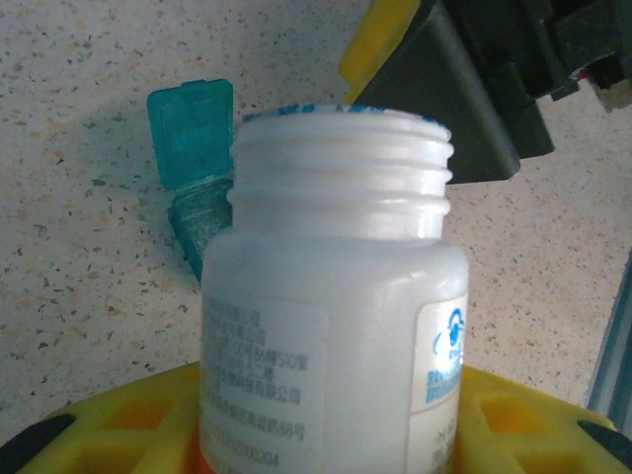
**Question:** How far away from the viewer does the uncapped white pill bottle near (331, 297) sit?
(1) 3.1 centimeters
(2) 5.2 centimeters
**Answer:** 2

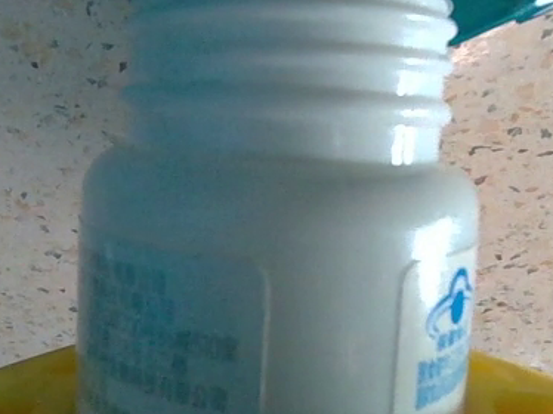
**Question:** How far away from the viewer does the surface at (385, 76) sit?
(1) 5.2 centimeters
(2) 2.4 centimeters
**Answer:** 1

